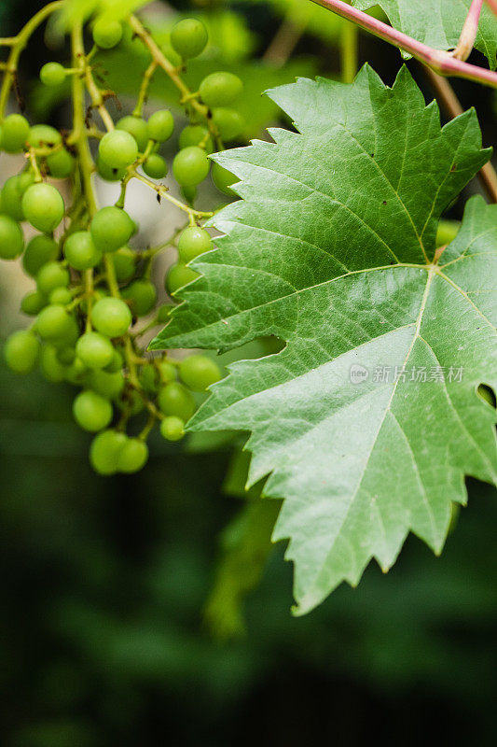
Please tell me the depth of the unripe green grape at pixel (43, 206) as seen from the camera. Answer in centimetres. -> 24.3cm
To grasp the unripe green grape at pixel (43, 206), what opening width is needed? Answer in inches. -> 0.4in
